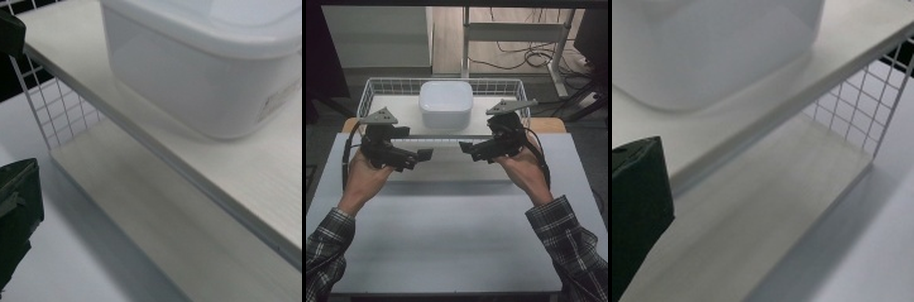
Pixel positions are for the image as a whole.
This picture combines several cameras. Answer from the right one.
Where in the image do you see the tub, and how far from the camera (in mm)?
(688,35), 135 mm

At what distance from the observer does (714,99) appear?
0.164 metres

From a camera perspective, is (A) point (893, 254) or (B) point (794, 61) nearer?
(B) point (794, 61)

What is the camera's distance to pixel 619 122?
15.5 centimetres

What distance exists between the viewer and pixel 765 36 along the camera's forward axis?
0.541 feet

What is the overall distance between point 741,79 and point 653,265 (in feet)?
0.684

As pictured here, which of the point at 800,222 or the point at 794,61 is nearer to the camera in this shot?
the point at 794,61

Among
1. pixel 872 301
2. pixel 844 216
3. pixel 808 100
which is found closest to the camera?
pixel 808 100

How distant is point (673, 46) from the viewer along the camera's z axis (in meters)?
0.136

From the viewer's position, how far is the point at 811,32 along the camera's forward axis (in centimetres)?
19.5

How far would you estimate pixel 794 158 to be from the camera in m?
0.398

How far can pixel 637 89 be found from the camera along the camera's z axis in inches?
6.23

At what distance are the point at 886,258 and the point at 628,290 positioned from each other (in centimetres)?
23.6

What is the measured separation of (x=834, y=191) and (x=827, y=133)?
0.307 ft

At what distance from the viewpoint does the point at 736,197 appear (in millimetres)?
357

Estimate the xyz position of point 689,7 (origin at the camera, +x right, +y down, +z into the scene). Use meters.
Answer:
(-0.026, -0.052, 0.129)

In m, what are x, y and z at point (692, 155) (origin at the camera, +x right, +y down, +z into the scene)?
(-0.028, 0.002, 0.142)

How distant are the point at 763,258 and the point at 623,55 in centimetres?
22.0
